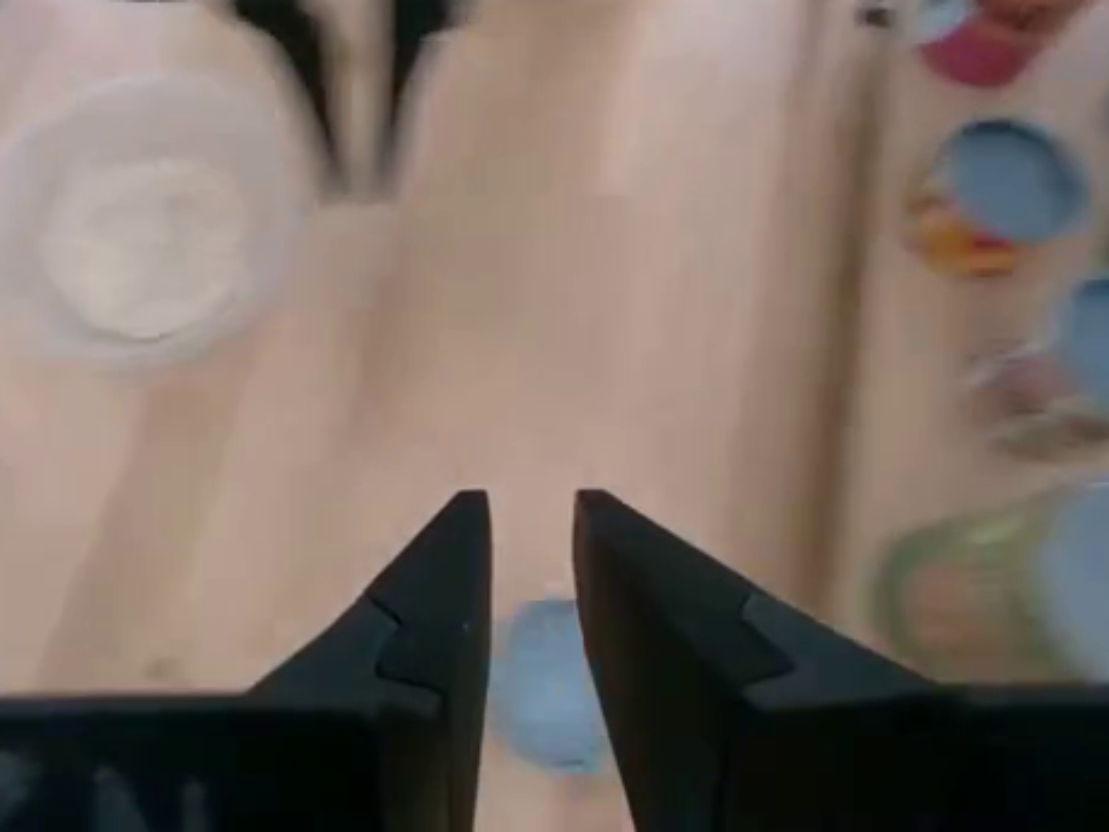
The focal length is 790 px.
How wide is the can at x=994, y=201 where the fingers would close on it? No need to be exact.
Answer:
7 cm
In this picture, how far from the camera is the can at x=994, y=201? No need to be exact.
Answer:
33 cm
